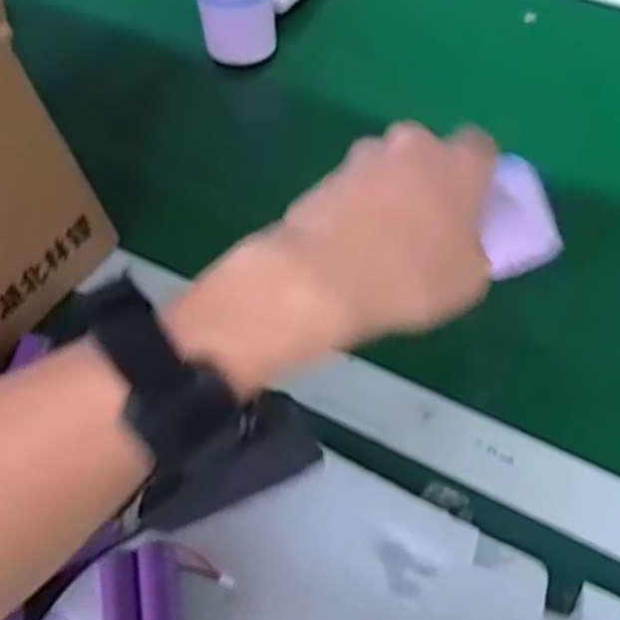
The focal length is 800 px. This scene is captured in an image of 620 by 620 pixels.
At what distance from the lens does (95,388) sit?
0.888ft

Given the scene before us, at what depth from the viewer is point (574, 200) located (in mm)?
601

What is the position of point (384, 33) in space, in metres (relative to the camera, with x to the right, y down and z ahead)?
(0.066, -0.229, 0.693)

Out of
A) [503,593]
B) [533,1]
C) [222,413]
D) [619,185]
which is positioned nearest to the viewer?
[222,413]

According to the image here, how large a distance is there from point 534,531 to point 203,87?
432 millimetres

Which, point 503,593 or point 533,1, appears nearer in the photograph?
point 503,593

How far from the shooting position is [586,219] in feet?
1.959

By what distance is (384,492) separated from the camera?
0.408 metres

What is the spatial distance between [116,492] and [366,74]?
0.487m

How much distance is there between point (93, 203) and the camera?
53.1cm

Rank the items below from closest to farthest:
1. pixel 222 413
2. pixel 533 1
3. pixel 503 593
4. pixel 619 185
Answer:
pixel 222 413, pixel 503 593, pixel 619 185, pixel 533 1

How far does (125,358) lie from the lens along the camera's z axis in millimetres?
276

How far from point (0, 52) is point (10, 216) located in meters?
0.088

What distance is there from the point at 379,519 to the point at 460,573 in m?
0.049

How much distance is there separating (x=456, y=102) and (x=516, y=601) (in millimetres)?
422

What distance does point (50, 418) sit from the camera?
26.2 centimetres

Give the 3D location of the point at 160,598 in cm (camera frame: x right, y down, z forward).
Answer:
(-7.0, 14.0, 38.3)

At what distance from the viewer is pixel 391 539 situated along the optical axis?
0.392m

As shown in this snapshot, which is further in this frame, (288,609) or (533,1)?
(533,1)

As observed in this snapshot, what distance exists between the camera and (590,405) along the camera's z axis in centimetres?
58.0

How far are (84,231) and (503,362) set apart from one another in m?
0.309

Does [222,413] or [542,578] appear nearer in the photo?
[222,413]

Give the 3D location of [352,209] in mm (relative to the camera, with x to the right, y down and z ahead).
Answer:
(17, -36, 300)
